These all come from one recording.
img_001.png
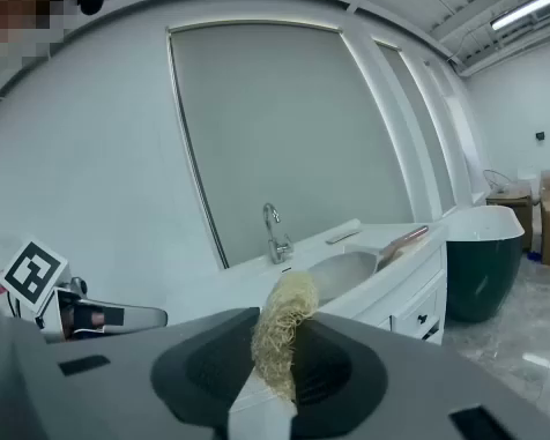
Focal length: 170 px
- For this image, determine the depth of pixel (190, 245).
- 682 mm
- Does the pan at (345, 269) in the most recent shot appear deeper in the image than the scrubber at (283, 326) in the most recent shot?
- yes
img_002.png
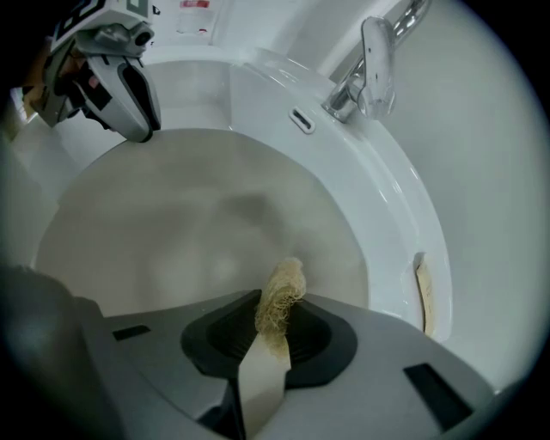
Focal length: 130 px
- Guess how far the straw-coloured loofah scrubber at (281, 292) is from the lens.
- 87 mm
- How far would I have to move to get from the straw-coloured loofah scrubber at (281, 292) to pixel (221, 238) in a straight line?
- 119 mm
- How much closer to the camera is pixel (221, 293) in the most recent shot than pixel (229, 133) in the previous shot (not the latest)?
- 760 mm
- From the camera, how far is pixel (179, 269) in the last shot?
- 130 mm
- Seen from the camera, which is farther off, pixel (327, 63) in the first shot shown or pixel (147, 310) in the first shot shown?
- pixel (327, 63) in the first shot shown
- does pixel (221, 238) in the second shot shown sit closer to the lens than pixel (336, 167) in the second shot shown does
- no
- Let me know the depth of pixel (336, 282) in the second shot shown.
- 133 mm
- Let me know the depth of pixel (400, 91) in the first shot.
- 1165 mm
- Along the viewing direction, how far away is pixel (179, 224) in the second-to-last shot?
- 673 mm
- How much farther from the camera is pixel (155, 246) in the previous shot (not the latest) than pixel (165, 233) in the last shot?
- 506 mm
